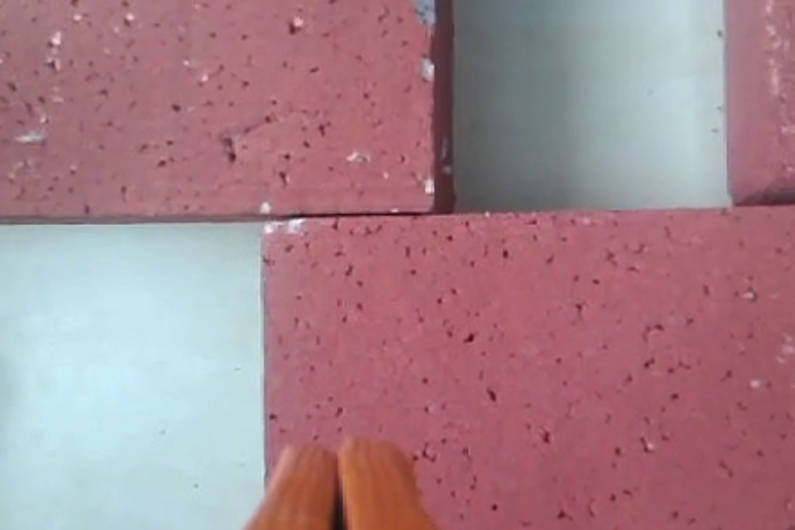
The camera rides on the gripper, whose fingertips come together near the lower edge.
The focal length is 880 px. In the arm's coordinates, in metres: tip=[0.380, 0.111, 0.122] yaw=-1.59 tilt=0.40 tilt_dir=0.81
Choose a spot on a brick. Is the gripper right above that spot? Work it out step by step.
Brick: at (657, 414)
Where the gripper would land: (451, 380)
Offset right in the picture ≈ 0.045 m
Offset up in the picture ≈ -0.003 m
Picture right, in the arm's axes = (cos(yaw), sin(yaw)) = (cos(-1.59), sin(-1.59)) = (-0.019, -1.000)
Picture up, in the arm's axes = (-sin(yaw), cos(yaw)) = (1.000, -0.019)
Move = offset right × picture right + offset up × picture up = 0.045 × (-0.019, -1.000) + (-0.003) × (1.000, -0.019) = (-0.004, -0.045) m
Goal = tip + move = (0.380, 0.111) + (-0.004, -0.045) = (0.376, 0.066) m
Distance to move = √((-0.004)² + (-0.045)²) = 0.045 m
Lined up (within 0.02 m)? 0.045 ≥ 0.02, so no
